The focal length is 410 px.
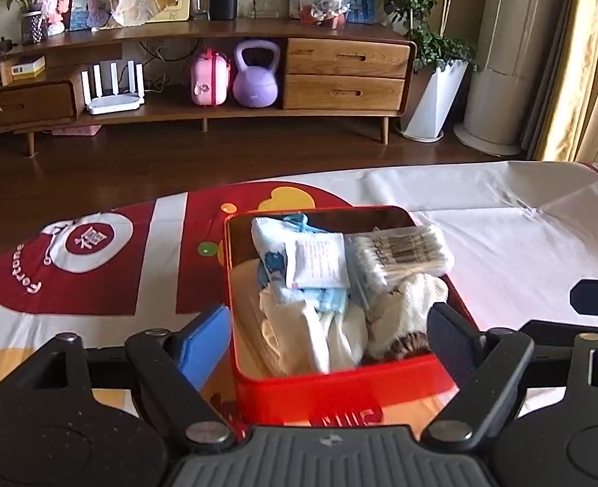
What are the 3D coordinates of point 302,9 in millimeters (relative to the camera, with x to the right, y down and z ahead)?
(1, -947, 1499)

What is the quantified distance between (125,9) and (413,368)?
171.6 cm

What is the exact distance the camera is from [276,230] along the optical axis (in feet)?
1.183

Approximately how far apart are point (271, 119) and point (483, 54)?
1.033m

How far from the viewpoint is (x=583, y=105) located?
140.4cm

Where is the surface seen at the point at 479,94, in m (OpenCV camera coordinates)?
(0.835, -0.683, 1.699)

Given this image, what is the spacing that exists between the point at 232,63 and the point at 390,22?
75.4cm

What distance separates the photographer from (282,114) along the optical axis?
1592 millimetres

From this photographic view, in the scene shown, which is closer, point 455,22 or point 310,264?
point 310,264

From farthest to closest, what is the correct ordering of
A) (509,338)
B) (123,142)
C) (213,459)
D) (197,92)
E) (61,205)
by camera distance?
(123,142) > (197,92) > (61,205) > (509,338) > (213,459)

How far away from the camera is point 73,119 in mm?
1424

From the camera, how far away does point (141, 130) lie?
1716mm

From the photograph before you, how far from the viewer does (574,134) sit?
4.883ft

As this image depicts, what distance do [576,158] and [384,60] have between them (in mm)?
1013

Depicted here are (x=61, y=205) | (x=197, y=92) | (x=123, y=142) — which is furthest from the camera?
(x=123, y=142)

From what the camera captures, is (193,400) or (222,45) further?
(222,45)

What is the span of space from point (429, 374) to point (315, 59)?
1423 mm

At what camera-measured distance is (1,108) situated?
4.289 ft

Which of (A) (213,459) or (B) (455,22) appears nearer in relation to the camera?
(A) (213,459)

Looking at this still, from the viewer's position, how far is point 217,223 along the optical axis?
0.471m

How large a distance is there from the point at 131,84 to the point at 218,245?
1.425m

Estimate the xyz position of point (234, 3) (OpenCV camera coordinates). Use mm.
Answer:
(-284, -986, 1503)

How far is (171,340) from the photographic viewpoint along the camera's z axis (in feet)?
0.352
